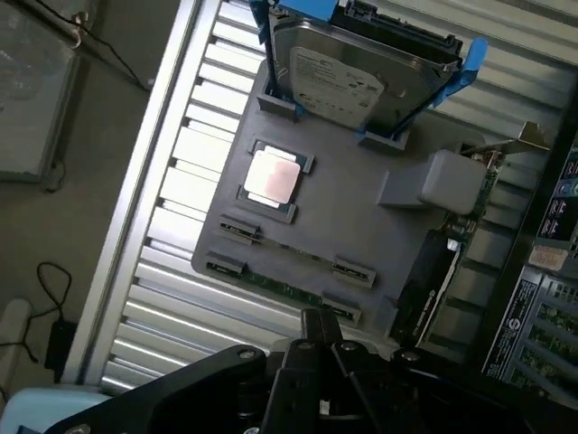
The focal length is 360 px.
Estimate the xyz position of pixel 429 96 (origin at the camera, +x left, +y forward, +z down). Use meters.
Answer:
(-0.081, 0.202, -0.072)

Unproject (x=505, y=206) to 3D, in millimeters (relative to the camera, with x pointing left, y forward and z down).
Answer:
(-205, 332, -14)

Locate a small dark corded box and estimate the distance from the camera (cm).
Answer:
[60, 346], 124.1 cm

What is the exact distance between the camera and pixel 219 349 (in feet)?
1.13

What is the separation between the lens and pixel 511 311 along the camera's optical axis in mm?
315

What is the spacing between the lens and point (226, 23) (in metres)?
0.33

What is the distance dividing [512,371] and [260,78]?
34.4 cm

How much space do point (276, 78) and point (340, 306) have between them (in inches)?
7.68

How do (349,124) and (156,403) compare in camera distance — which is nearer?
(156,403)

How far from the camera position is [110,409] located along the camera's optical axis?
0.252 feet

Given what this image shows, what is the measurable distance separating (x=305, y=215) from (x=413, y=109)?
0.14 m

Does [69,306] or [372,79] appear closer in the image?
[372,79]

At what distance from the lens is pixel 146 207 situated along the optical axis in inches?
13.41

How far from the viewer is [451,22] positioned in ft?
1.07

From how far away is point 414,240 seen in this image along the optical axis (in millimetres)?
325

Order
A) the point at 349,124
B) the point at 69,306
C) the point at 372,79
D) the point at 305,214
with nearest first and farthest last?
the point at 372,79 < the point at 349,124 < the point at 305,214 < the point at 69,306

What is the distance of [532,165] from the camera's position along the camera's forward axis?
0.33 meters

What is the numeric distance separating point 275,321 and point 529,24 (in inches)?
14.29

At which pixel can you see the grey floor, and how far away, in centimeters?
[90,181], 120.7 centimeters
